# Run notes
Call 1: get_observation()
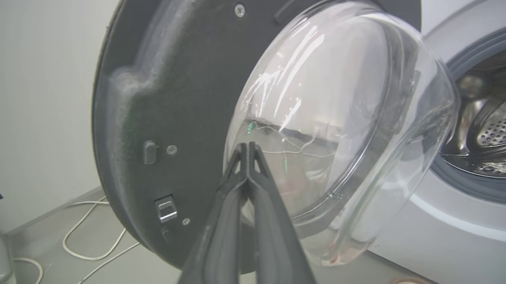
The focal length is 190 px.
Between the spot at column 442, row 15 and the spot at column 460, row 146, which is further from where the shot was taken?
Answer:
The spot at column 460, row 146 is farther.
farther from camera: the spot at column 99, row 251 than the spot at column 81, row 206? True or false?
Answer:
false
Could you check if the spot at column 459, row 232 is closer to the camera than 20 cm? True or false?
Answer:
false
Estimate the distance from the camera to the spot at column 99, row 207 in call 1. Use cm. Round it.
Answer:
Approximately 79 cm.
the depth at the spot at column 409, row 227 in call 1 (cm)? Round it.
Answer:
Maybe 48 cm.
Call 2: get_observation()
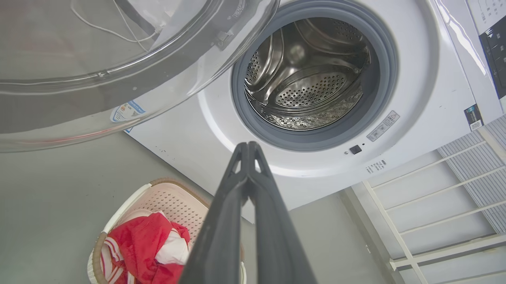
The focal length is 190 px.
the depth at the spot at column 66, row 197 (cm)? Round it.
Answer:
It's roughly 42 cm from the lens.
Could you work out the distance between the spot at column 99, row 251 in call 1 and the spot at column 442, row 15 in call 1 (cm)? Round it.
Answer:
Somewhere around 107 cm.
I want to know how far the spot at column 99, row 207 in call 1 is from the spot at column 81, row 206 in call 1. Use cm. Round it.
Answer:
About 9 cm apart.
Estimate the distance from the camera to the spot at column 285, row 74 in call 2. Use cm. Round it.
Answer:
Depth: 78 cm.
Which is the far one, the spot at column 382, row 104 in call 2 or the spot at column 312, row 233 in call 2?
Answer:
I'd go with the spot at column 312, row 233 in call 2.
